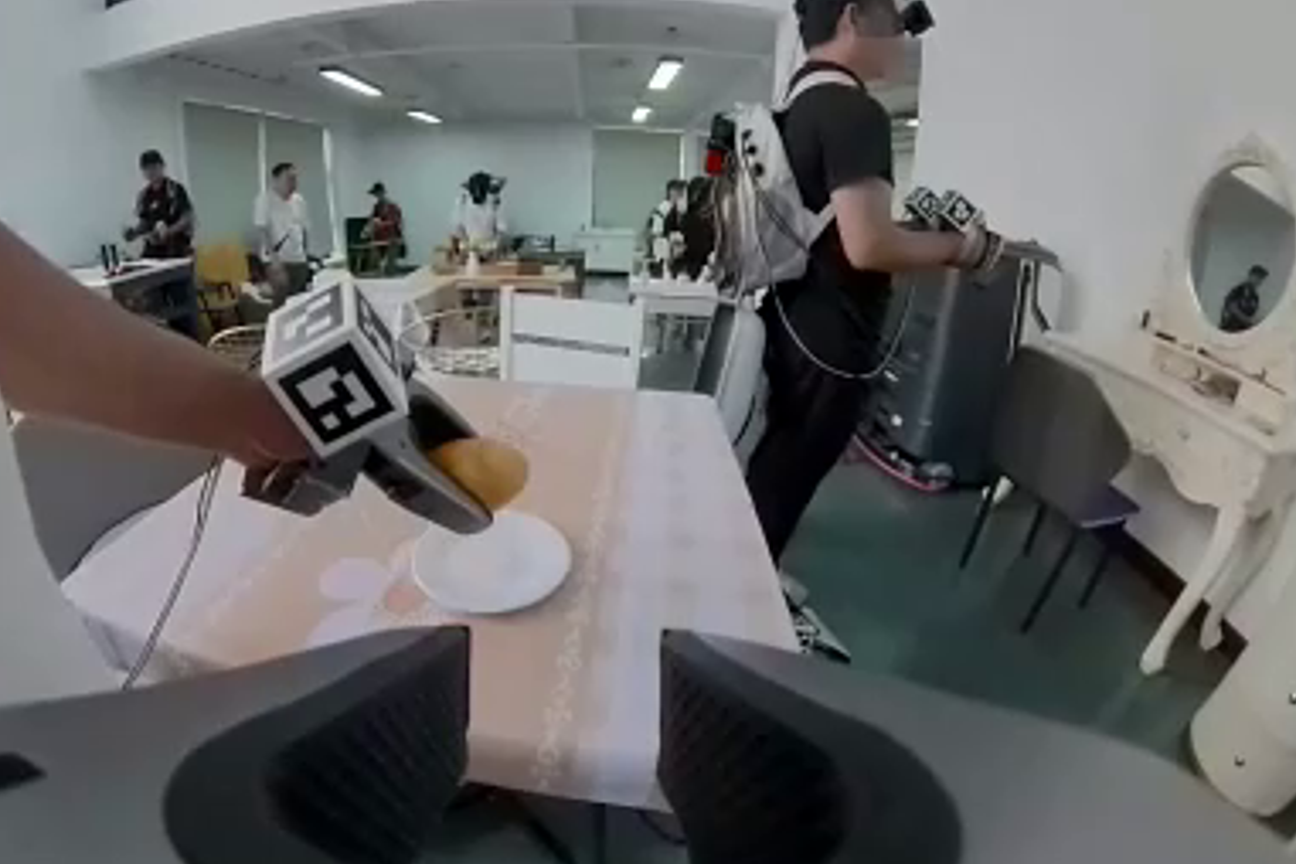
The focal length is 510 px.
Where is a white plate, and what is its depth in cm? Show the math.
Position in the image: (505, 566)
Opposite edges: (420, 582), (566, 547)
Size in pixels = sqrt((566 - 420)**2 + (582 - 547)**2) = 150 px
Real size ~ 14.2 cm
Depth = focal length * real size / size in pixels = 510 * 14.2 / 150 = 48.3 cm
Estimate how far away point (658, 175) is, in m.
5.321
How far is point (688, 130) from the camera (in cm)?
514.7
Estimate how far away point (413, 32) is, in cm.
366.8
